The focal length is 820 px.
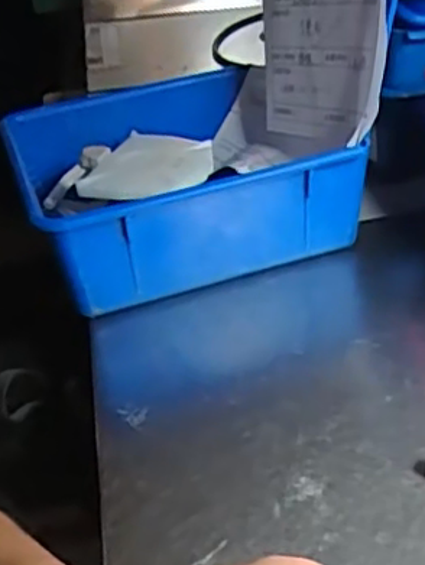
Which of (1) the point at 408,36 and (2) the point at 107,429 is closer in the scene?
(2) the point at 107,429

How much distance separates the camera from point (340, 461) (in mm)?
326

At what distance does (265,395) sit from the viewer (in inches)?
14.16

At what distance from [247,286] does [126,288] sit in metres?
0.065

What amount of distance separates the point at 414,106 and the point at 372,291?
0.420 feet

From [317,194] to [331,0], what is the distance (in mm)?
100

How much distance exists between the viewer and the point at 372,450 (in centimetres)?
33.0

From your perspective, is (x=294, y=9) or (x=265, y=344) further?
(x=294, y=9)

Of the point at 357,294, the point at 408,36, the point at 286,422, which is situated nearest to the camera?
the point at 286,422

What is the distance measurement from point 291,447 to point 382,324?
3.68 inches

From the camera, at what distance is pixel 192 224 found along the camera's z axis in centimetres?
41.0

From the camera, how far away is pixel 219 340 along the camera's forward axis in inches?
15.75

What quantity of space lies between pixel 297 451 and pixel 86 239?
0.454 feet

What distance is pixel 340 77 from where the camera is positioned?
1.413ft

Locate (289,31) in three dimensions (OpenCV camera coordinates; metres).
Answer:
(0.043, -0.141, 0.463)

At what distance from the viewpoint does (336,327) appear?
39.6cm

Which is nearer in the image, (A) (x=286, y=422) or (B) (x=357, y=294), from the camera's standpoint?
(A) (x=286, y=422)

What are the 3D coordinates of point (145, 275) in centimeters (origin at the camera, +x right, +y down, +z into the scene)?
(-3.4, -0.4, 41.5)

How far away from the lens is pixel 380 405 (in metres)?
0.351

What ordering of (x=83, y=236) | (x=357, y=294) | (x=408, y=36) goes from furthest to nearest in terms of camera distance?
(x=408, y=36) > (x=357, y=294) > (x=83, y=236)

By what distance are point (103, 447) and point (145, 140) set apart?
0.198 meters

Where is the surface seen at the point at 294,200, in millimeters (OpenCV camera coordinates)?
(41, -42, 419)

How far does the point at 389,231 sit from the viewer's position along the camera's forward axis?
0.480 metres
